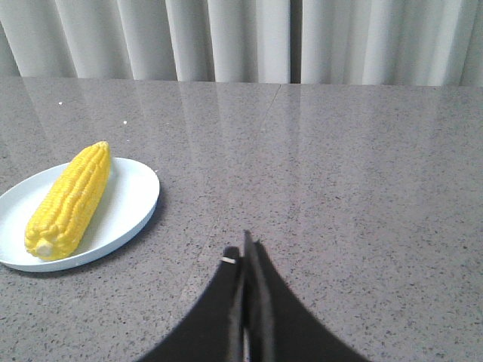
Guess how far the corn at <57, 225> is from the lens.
approx. 34.1 cm
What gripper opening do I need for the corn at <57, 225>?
approx. 4.7 cm
